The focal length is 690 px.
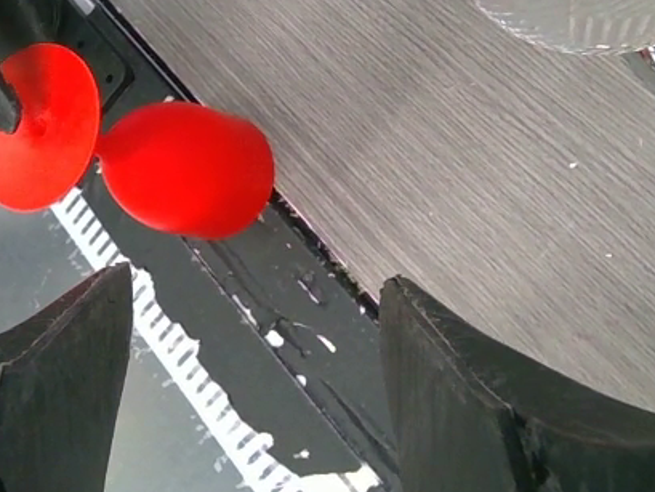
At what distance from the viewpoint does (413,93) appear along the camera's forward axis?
0.404 meters

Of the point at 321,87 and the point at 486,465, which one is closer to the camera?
the point at 486,465

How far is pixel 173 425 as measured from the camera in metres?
0.448

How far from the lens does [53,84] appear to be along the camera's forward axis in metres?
0.287

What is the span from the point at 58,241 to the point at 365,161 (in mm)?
238

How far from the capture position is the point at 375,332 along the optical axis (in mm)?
405

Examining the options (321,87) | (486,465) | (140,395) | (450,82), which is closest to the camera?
(486,465)

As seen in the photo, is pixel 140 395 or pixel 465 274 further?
pixel 140 395

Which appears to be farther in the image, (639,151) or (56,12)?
(56,12)

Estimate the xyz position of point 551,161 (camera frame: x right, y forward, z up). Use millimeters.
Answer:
(118, 376, 45)

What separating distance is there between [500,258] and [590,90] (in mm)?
99

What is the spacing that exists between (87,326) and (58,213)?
0.415 metres

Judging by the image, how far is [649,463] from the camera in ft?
0.159

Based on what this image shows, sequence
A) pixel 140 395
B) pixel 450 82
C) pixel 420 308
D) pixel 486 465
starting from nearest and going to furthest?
1. pixel 486 465
2. pixel 420 308
3. pixel 450 82
4. pixel 140 395

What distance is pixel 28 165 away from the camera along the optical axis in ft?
0.943

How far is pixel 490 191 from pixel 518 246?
3.3 centimetres

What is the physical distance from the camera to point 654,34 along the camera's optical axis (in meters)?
0.134

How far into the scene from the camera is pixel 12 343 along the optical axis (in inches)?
3.86

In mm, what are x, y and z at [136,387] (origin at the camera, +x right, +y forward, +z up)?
(-128, 460, -94)

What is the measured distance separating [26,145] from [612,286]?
0.953ft

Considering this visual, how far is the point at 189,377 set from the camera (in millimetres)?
445

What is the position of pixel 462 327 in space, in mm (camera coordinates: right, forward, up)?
(22, 116, -13)

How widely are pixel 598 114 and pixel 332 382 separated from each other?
0.207 metres
